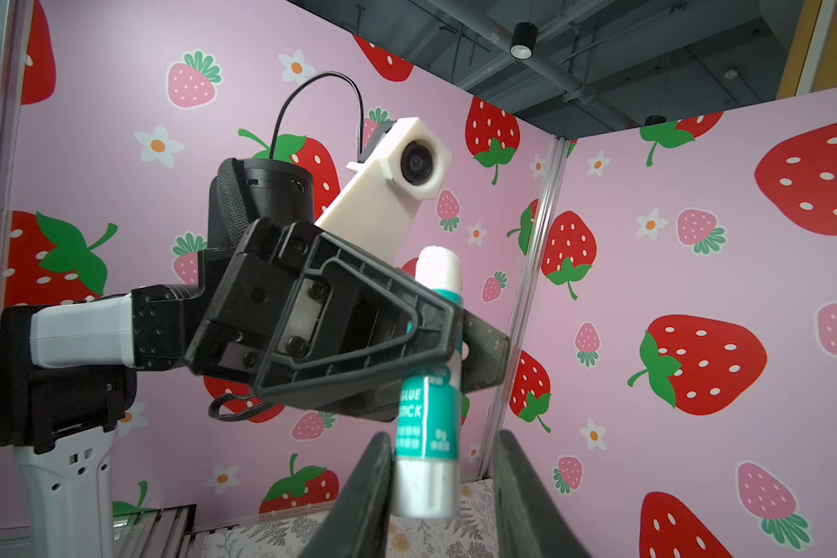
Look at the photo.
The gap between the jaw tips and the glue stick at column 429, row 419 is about 14mm.
